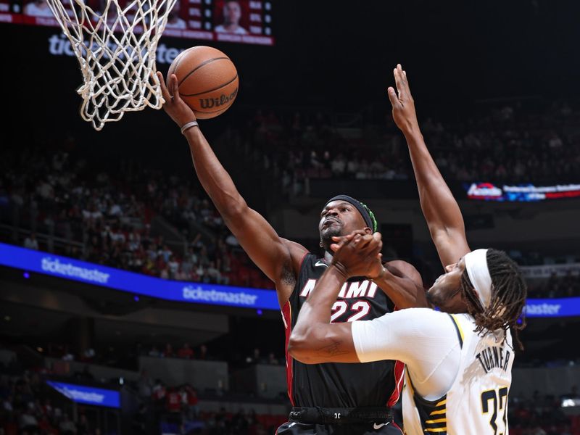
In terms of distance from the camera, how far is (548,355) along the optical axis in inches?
943

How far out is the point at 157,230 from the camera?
19656 mm

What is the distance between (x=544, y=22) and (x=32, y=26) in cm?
1523

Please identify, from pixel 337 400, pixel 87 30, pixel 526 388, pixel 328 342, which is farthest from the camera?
pixel 526 388

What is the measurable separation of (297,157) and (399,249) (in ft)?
12.7

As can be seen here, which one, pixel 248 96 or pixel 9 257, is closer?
pixel 9 257

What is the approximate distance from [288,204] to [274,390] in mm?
5752

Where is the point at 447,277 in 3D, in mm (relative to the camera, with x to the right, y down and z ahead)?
(525, 199, 2652)

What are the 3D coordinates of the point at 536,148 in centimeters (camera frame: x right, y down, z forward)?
(755, -210, 2436)

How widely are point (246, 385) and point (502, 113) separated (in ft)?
41.4

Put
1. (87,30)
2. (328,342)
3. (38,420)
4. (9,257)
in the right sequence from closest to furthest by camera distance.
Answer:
(328,342), (87,30), (38,420), (9,257)

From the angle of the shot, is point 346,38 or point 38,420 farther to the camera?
point 346,38

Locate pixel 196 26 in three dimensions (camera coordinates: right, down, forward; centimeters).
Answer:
(-222, -451, 1881)

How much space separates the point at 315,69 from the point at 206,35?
6.92 metres

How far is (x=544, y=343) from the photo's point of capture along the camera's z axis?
23.7 m

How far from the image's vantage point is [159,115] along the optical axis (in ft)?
78.1

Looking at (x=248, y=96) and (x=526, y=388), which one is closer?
(x=526, y=388)

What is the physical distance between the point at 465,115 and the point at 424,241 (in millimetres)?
5254

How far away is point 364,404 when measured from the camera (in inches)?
129

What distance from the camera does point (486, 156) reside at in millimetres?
24172

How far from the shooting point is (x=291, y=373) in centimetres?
342

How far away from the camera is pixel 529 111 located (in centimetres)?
2594

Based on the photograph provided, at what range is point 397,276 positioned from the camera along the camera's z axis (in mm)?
3277
